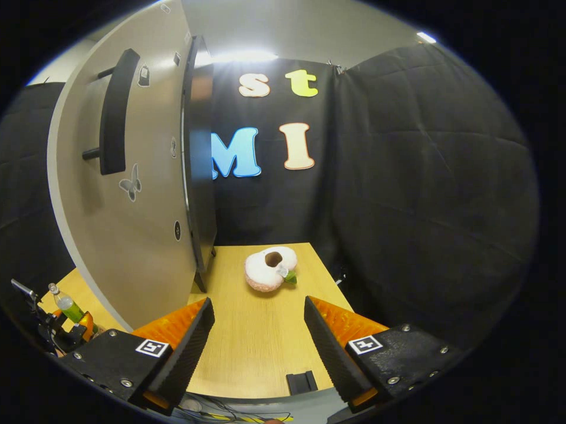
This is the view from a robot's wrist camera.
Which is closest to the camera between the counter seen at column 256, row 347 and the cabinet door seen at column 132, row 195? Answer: The cabinet door
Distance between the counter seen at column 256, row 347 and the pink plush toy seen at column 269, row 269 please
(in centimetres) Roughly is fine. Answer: 26 centimetres
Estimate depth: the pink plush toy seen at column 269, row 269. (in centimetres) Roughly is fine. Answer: 51 centimetres
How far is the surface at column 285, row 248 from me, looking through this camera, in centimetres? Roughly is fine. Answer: 59 centimetres
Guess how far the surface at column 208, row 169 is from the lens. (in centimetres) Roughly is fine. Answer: 56 centimetres
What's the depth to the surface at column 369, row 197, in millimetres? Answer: 721 millimetres
